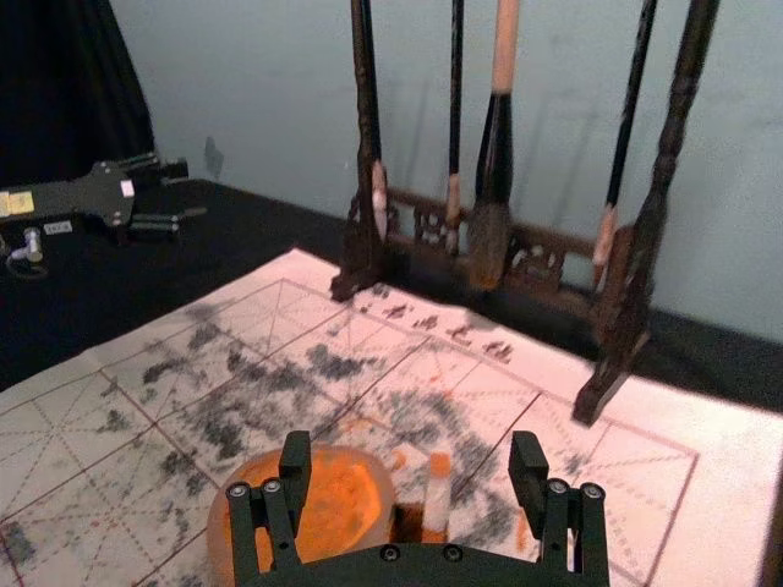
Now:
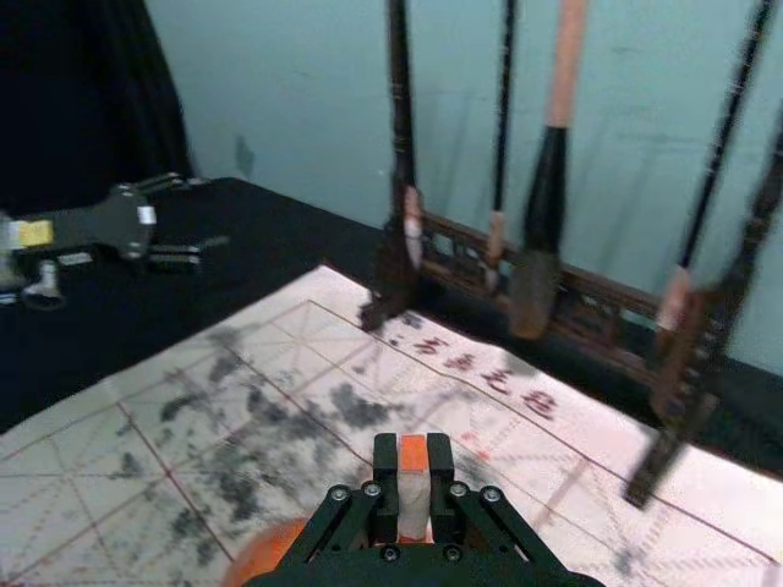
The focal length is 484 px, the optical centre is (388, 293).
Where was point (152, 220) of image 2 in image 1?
[132, 194]
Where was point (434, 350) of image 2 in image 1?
[402, 314]
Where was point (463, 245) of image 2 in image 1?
[424, 214]
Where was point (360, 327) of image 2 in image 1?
[332, 298]
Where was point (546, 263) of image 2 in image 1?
[498, 216]
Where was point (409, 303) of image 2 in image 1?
[377, 277]
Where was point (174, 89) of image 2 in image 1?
[141, 93]
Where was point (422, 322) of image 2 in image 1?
[390, 291]
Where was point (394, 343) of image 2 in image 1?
[364, 310]
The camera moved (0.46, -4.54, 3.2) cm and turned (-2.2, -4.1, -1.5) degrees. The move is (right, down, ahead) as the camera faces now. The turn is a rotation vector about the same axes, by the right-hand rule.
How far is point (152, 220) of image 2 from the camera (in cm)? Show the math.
Same point in image 1: (132, 194)
Lens distortion: small
Without the rotation = (132, 194) rotated by (2.2, 4.1, 1.5) degrees = (176, 172)
Shift in y = 172 - 220 = -48 px
Pixels from centre = 172 - 293 = -121 px
Depth = (focal length × move down - pixels from centre × move ahead) / shift = (484 × (-4.54) - (-121) × 3.2) / (-48) = (-2197.36 - (-387.2)) / (-48) = -1810.16 / (-48) = 37.7 cm
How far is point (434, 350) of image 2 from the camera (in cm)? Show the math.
Same point in image 1: (402, 314)
Lens distortion: small
Without the rotation = (402, 314) rotated by (2.2, 4.1, 1.5) degrees = (436, 296)
Shift in y = 296 - 350 = -54 px
Pixels from centre = 296 - 293 = 3 px
Depth = (focal length × move down - pixels from centre × move ahead) / shift = (484 × (-4.54) - 3 × 3.2) / (-54) = (-2197.36 - 9.6) / (-54) = -2206.96 / (-54) = 40.9 cm
